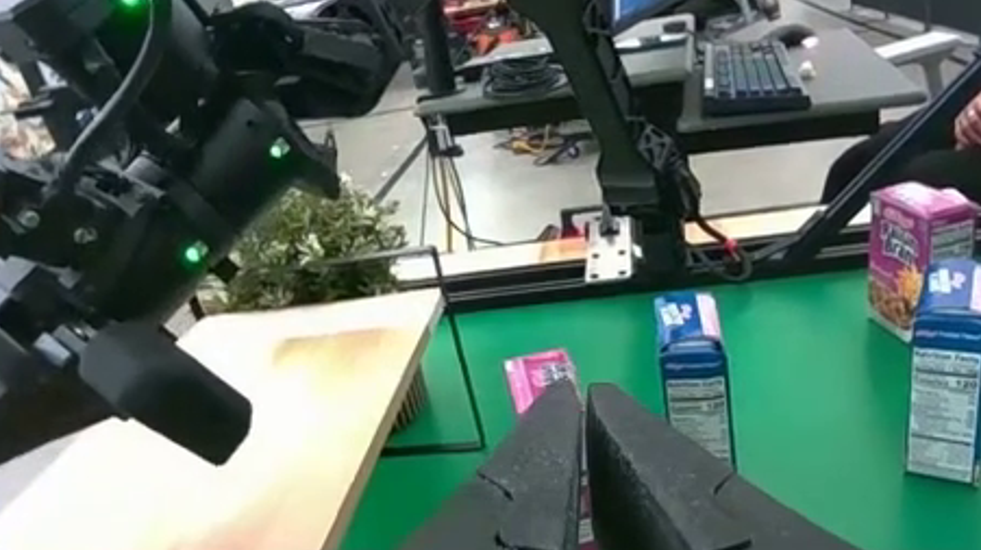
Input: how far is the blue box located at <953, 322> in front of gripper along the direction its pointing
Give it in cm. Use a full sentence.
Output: The blue box located at <953, 322> lies ahead of the gripper tips, along the gripper axis, by 27.7 cm.
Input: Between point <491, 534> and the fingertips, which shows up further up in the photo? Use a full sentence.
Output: In the photo, the fingertips appear further up.
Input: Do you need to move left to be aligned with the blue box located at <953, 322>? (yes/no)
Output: no
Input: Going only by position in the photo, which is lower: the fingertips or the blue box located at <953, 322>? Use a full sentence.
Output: The fingertips are lower in the photo.
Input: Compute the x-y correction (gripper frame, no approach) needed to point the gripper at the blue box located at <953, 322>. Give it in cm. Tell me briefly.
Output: You'd move 24.0 cm right and 10.0 cm down.
